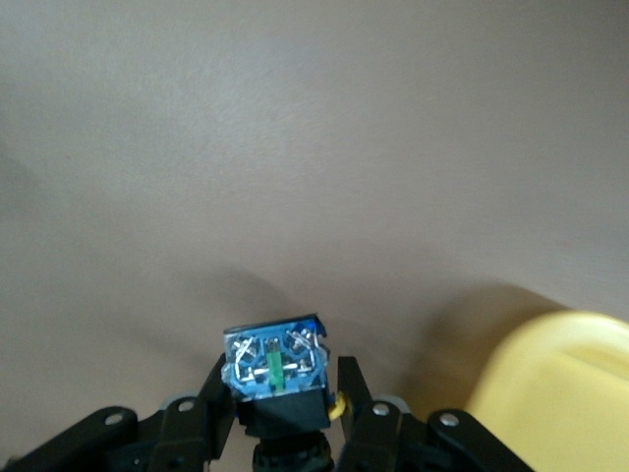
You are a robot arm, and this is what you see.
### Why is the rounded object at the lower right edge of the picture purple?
The rounded object at the lower right isn't purple; it's yellow.

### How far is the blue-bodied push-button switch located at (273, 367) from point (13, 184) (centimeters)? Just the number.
16.0

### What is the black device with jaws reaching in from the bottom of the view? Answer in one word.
Gripper

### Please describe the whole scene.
A black gripper reaches in from the bottom of the picture, with a small part that has a see-through blue casing, metal pieces and a green strip between its jaws. A smooth yellow object with a rounded edge is partly in view at the lower right. The rest is a plain greyish surface with some soft shadows.

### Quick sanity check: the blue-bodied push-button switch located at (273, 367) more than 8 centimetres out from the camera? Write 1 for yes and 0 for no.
1

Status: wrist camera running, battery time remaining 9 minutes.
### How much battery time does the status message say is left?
The status message says 9 minutes of battery time remain.

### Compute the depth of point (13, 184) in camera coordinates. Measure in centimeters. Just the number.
18.3

